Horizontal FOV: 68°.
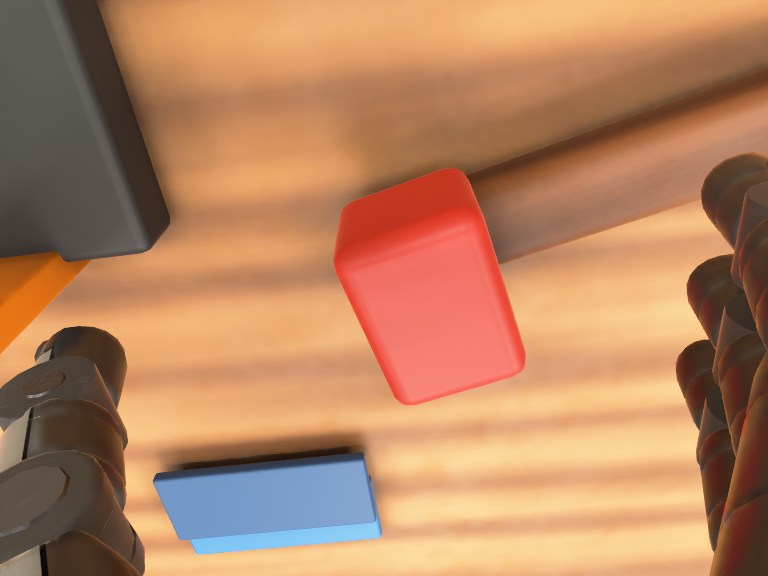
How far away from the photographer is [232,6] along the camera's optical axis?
234 millimetres

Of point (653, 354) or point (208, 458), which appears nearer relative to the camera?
point (653, 354)

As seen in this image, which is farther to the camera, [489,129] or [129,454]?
[129,454]

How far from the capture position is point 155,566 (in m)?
0.41

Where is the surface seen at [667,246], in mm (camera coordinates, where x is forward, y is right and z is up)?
(289, 143, 21)

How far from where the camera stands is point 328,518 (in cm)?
36.3

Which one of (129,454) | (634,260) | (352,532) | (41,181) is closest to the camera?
(41,181)

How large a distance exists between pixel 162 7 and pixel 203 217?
9.2 cm

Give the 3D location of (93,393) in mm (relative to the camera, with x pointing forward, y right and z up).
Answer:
(114, -58, -21)

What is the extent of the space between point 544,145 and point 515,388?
14.2cm

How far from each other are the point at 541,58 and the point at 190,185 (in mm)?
169

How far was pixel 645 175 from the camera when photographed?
235mm

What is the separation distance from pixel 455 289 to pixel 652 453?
24.0cm

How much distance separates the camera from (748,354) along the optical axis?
0.328 ft

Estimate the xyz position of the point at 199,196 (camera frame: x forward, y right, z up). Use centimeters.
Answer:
(27.4, -8.8, 4.4)

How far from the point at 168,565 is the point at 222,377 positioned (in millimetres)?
181

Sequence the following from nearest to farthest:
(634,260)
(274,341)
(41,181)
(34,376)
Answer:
(34,376)
(41,181)
(634,260)
(274,341)

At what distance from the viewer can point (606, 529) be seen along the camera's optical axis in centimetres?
39.5

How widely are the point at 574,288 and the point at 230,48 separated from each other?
202 mm

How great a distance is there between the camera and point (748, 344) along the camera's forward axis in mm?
101

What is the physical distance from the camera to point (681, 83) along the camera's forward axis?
250mm

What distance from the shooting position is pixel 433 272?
0.20 m

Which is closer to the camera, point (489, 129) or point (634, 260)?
point (489, 129)
